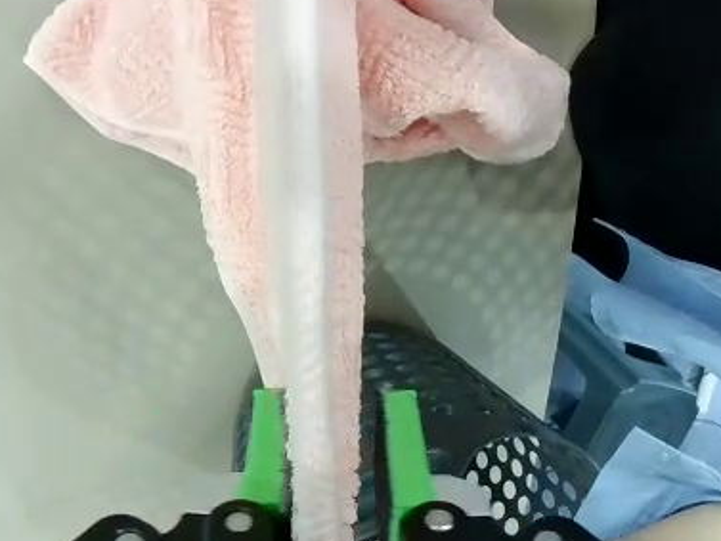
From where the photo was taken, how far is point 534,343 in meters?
0.581

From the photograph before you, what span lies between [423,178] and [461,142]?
94 mm

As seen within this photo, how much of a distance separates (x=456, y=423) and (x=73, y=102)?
30.8 cm

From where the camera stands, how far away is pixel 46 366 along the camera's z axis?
0.476 m

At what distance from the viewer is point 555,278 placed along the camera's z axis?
56.2cm

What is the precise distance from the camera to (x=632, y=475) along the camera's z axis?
12.49 inches

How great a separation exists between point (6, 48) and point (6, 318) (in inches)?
7.58

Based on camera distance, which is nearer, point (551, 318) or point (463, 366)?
point (463, 366)

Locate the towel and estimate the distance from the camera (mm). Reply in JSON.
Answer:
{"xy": [215, 50], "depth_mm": 351}

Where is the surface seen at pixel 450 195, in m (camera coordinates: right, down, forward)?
(0.067, -0.055, 0.512)

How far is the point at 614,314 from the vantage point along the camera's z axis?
0.508m

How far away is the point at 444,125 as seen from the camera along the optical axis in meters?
0.391

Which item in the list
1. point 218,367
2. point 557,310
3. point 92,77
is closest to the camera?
point 92,77

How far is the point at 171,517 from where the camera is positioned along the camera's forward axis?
1.802 ft

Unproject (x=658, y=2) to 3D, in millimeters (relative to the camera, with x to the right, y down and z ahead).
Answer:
(218, -190, 443)

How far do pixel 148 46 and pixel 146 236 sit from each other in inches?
5.57

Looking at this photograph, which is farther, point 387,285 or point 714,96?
point 387,285

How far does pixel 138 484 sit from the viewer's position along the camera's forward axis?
1.738ft
